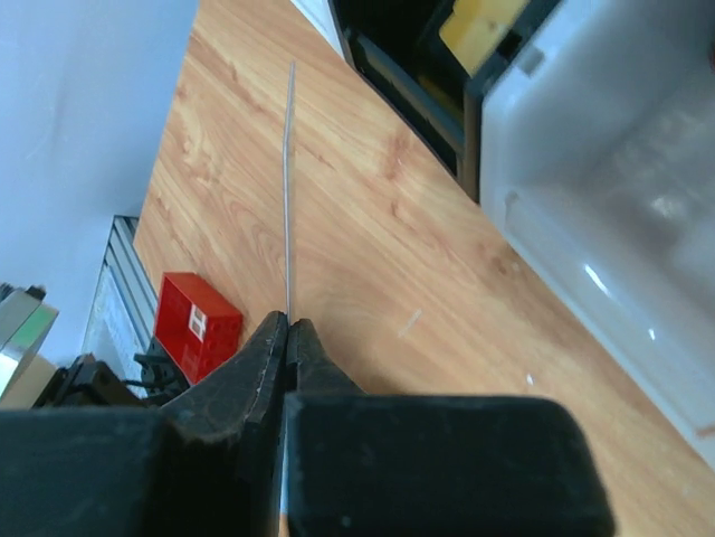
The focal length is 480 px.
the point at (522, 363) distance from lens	22.7cm
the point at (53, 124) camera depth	49.6cm
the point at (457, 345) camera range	25.1cm
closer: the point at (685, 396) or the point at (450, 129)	The point at (685, 396)
